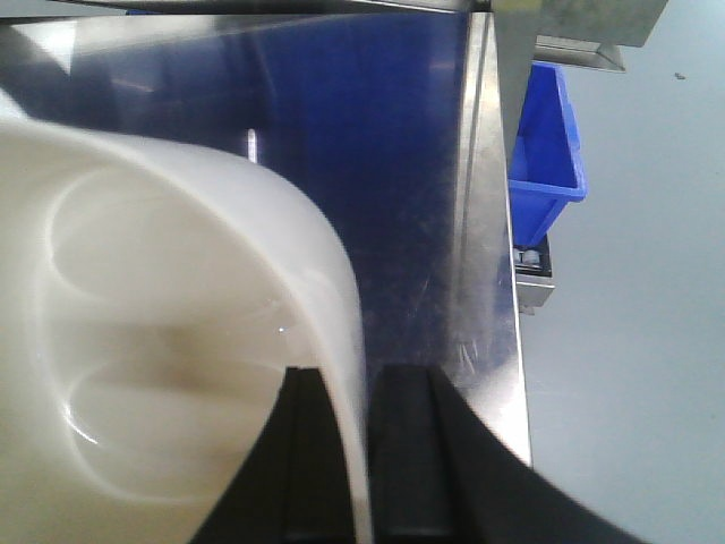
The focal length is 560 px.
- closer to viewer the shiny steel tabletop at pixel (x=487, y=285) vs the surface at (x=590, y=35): The shiny steel tabletop at pixel (x=487, y=285)
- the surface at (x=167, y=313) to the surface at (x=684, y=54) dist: 224 cm
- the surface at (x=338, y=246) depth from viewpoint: 14 cm
